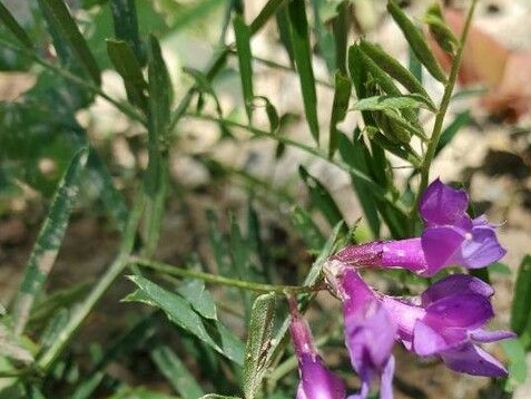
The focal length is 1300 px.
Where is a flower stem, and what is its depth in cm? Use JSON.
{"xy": [220, 279], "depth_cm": 17.0}
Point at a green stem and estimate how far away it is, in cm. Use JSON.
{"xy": [311, 152], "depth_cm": 18.4}
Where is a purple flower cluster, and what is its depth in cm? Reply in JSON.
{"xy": [404, 318], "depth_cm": 15.4}
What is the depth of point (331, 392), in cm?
15.9
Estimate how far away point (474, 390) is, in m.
0.221
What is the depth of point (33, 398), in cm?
18.9
